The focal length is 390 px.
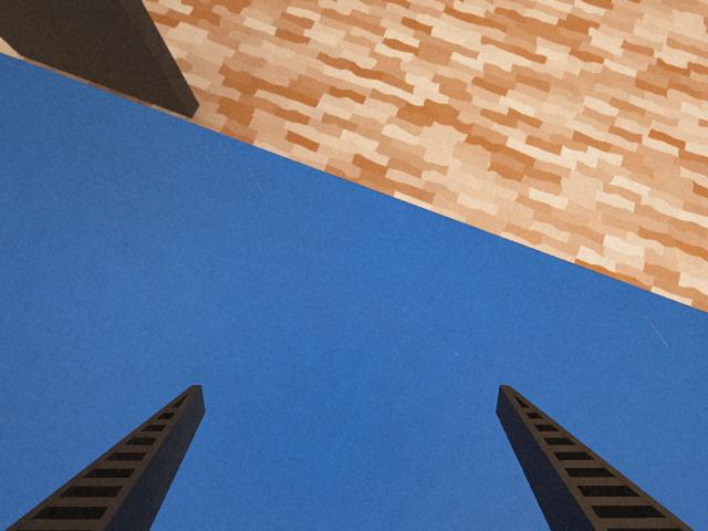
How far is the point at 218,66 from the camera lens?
1300mm

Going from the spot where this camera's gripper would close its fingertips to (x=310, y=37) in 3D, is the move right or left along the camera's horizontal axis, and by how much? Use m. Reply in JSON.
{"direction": "left", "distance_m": 0.150}

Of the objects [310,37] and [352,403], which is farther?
[310,37]

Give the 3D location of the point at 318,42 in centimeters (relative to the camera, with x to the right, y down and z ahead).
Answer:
(-12.4, -77.1, 133.7)

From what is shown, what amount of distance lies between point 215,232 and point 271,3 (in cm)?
146.2

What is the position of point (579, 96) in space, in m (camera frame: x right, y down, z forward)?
(0.769, -0.577, 1.322)

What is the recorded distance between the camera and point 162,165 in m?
0.248

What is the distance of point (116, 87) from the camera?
1.240 m

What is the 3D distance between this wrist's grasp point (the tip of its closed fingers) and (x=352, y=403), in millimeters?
80

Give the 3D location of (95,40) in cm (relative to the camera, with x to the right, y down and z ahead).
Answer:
(-68.1, -59.4, 102.0)

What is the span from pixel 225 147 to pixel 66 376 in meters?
0.163

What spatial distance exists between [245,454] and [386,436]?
78 mm

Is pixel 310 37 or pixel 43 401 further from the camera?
pixel 310 37

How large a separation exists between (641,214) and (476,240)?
1.298 m

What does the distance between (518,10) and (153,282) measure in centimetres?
165.6

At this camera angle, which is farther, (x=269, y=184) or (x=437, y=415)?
(x=269, y=184)

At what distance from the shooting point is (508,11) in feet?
4.578

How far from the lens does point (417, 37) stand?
53.39 inches

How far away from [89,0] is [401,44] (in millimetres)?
913

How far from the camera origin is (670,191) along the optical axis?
1.249 metres

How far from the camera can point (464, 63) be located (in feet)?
4.386

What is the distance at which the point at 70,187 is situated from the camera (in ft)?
0.796

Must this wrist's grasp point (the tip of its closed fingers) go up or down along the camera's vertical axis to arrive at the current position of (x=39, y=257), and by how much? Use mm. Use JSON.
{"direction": "up", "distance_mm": 55}

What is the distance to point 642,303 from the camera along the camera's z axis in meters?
0.238

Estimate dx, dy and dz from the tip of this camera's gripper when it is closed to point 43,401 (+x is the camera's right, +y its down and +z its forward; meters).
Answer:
(-0.170, 0.025, 0.069)
